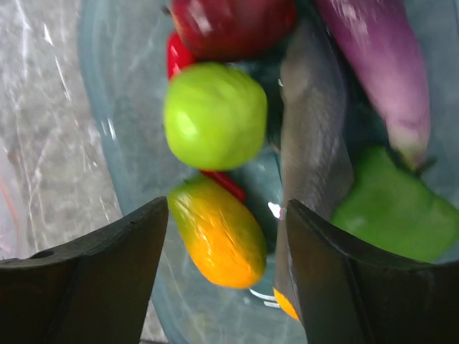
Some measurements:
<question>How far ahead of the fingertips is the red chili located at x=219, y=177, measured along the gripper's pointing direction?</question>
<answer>80 mm</answer>
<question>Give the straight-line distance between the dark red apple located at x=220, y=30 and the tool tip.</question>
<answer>112 mm</answer>
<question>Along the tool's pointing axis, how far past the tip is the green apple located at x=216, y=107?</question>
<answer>62 mm</answer>
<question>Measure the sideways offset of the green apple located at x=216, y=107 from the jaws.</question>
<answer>Left 7 mm</answer>
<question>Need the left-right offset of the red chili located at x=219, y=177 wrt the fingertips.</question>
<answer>Left 10 mm</answer>
